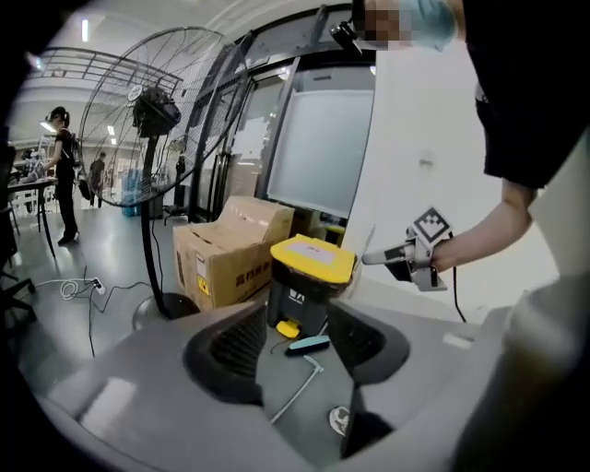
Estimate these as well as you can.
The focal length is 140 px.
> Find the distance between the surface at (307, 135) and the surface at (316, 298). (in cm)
139.0
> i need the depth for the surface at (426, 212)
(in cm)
20.7
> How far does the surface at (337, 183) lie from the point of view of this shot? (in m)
1.138
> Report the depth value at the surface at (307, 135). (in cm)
118.0
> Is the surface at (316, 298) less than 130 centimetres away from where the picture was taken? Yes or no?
yes
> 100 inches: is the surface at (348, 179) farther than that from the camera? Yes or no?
no
